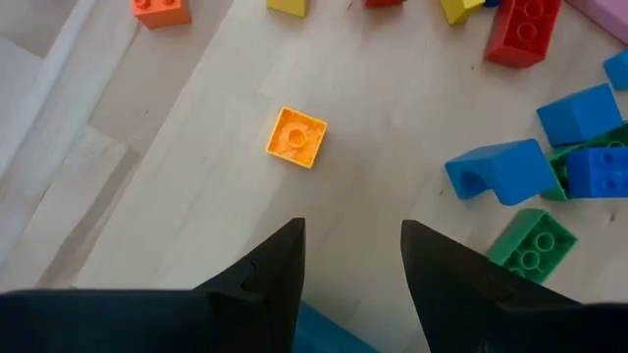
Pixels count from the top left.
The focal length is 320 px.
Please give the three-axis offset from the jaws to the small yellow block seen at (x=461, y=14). Right by 8.9 centimeters; up by 8.9 centimeters; forward by 14.7 centimeters
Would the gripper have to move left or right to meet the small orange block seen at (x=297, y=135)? Left
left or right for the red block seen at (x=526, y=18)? Right
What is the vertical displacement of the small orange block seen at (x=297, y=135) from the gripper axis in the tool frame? Up by 1.0 centimeters
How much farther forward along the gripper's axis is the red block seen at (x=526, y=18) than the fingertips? Approximately 14.4 centimeters
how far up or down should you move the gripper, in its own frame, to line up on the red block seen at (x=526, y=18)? Up by 8.6 centimeters
